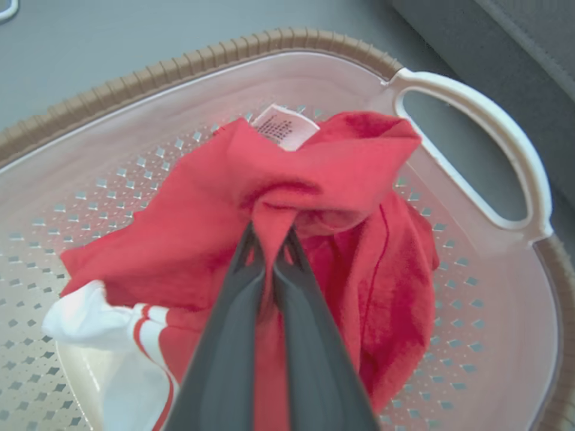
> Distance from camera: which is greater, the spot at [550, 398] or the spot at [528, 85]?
The spot at [528, 85]
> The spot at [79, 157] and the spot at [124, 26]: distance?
11.1 inches
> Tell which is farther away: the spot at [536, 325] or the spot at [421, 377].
The spot at [421, 377]
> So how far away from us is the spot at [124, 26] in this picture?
12.9 inches
